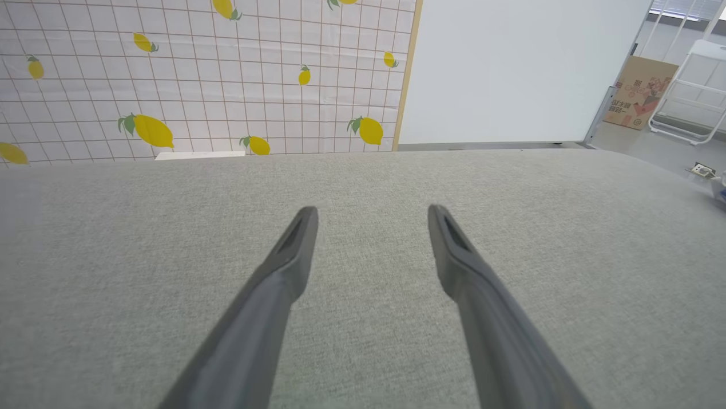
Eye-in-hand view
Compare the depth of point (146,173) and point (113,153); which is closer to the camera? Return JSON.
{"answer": "point (146,173)"}
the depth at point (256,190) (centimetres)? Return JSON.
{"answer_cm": 26.6}
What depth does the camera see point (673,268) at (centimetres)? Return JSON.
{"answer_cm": 23.1}
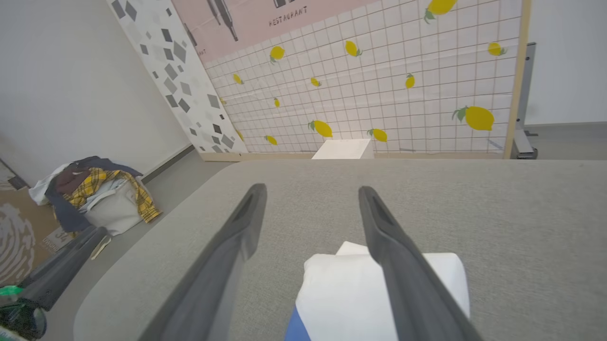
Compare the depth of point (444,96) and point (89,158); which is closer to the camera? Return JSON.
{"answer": "point (444,96)"}
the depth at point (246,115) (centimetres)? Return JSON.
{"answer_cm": 128.0}
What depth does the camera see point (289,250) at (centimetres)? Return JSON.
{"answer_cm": 33.5}
